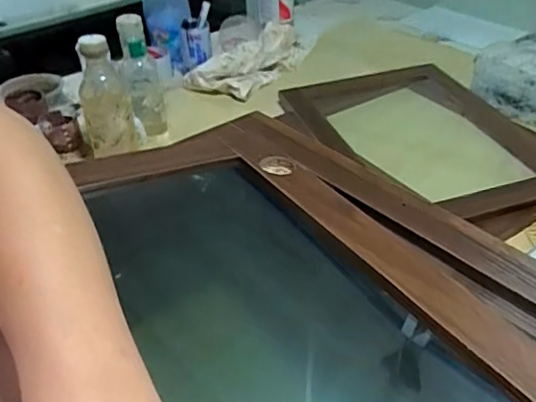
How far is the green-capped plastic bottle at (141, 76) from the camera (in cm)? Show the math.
Edges: (123, 14), (161, 140)
True size ≈ 23.1 cm
Size in pixels = √((161 - 123)² + (140 - 14)²) = 132 px
Focal length ≈ 530 px
Distance = focal length × true size / size in pixels = 530 × 23.1 / 132 = 92.8 cm
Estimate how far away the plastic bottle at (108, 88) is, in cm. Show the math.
Edges: (90, 34), (116, 154)
True size ≈ 19.3 cm
Size in pixels = √((116 - 90)² + (154 - 34)²) = 123 px
Distance = focal length × true size / size in pixels = 530 × 19.3 / 123 = 83.2 cm
